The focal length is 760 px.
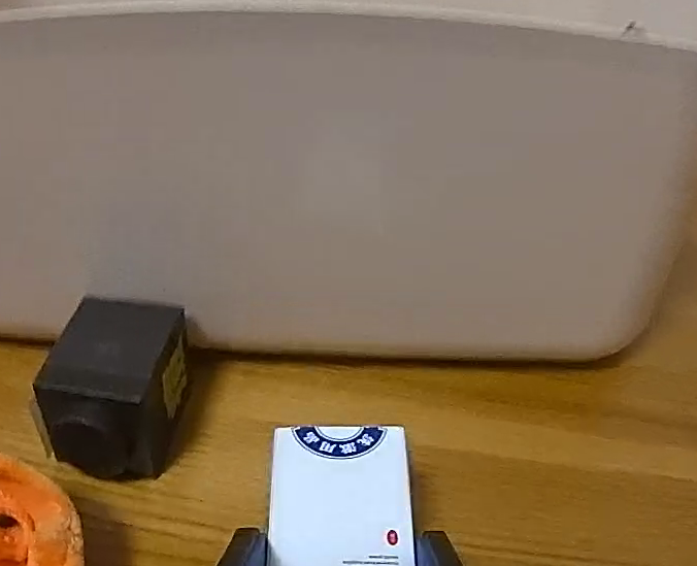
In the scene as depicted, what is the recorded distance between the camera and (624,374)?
0.253m

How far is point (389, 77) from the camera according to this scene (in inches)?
7.01

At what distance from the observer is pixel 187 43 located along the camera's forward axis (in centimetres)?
17.2

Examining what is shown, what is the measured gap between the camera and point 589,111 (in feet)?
0.603

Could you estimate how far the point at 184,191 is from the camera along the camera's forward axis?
0.199 metres

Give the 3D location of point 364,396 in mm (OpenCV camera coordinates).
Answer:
(5, 35, 239)

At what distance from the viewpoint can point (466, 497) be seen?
20.8 cm

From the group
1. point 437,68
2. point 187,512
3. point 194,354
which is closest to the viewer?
point 437,68

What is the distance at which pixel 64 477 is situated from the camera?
0.673 feet

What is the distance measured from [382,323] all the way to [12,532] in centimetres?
12.1

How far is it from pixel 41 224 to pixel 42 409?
5.3cm

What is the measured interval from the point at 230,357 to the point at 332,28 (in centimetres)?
12.0

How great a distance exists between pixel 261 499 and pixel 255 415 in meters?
0.032

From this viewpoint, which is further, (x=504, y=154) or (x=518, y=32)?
(x=504, y=154)

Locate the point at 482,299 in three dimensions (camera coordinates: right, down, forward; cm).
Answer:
(3.9, 0.5, 22.5)

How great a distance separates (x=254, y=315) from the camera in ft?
0.751

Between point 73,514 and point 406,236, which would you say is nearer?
point 73,514

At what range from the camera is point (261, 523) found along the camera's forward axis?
0.647ft

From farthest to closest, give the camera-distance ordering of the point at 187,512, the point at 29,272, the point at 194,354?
the point at 194,354
the point at 29,272
the point at 187,512

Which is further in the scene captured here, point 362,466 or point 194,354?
point 194,354

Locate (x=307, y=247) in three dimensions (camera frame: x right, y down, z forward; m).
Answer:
(-0.011, -0.010, 0.212)

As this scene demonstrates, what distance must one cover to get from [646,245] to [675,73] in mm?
57
